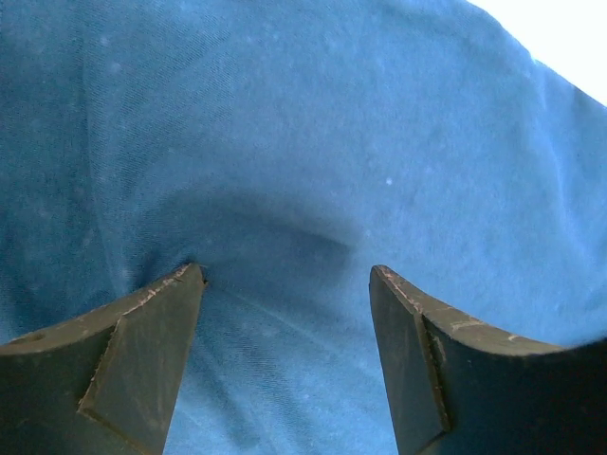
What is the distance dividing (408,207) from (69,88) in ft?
0.450

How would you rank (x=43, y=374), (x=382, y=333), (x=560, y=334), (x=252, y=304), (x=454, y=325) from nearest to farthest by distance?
(x=43, y=374)
(x=454, y=325)
(x=382, y=333)
(x=252, y=304)
(x=560, y=334)

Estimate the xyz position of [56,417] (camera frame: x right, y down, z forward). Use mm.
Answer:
(-43, 33, 65)

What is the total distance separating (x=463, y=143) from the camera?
0.165m

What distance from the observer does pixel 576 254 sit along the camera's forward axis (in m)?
0.204

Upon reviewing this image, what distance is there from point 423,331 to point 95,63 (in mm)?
128

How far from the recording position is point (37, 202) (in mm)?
127

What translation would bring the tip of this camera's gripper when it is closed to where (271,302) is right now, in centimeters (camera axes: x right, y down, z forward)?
(-0.5, 1.4, 1.0)

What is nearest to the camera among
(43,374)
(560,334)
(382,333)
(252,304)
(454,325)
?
(43,374)

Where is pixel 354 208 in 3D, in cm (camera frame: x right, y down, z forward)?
(2.5, -1.0, 15.8)

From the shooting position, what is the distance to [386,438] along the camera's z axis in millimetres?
204

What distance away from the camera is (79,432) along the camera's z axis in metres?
0.073

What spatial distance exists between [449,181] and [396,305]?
0.275 ft

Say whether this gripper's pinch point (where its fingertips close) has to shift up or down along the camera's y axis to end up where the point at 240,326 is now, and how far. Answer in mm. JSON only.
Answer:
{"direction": "down", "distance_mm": 24}

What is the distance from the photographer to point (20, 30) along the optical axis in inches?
4.46

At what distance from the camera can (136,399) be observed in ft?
0.307

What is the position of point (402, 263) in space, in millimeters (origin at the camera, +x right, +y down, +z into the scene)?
(50, 15, 174)

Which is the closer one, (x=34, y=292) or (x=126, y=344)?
(x=126, y=344)

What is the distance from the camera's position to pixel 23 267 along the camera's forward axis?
13.1 centimetres

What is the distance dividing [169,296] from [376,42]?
120 mm

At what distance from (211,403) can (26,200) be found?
0.359 ft

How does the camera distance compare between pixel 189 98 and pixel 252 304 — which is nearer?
pixel 189 98

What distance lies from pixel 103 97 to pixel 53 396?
0.097 m

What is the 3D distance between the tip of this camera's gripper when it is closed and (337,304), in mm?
34

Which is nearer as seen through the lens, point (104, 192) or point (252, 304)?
point (104, 192)

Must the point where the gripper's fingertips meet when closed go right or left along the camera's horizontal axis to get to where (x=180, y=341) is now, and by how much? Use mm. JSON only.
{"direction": "left", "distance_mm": 34}

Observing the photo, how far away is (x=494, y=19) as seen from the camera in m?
0.153
